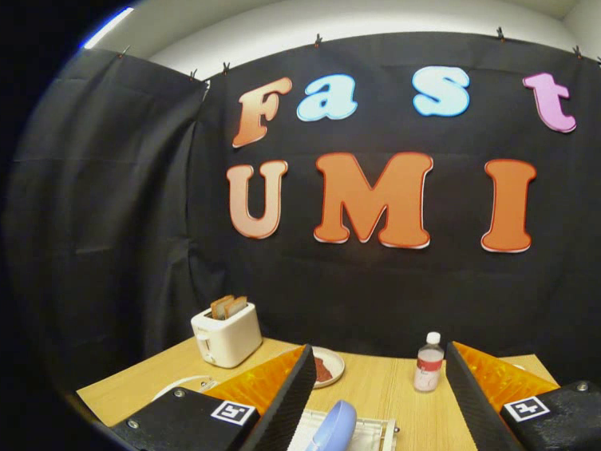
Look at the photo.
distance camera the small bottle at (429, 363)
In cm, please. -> 40.7 cm
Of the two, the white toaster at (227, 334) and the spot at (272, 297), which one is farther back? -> the spot at (272, 297)
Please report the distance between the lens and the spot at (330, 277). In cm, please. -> 77.8 cm
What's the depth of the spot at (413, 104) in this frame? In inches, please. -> 25.6 in
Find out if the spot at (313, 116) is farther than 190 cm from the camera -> no
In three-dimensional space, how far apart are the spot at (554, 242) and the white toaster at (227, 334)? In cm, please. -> 91.0 cm
